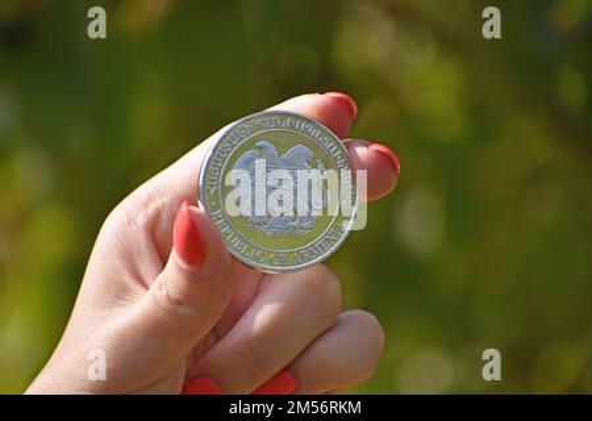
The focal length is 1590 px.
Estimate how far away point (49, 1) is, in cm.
50.6
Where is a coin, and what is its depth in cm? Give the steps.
Location: (279, 191)
Edges: (240, 120), (317, 261)
Span in the image = sqrt((317 - 240)**2 + (261 - 120)**2) = 161 px
True span ~ 3.9 cm
Depth = focal length * true span / span in the image = 1590 * 3.9 / 161 = 38.5 cm
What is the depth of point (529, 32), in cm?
50.4
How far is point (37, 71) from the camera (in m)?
0.498
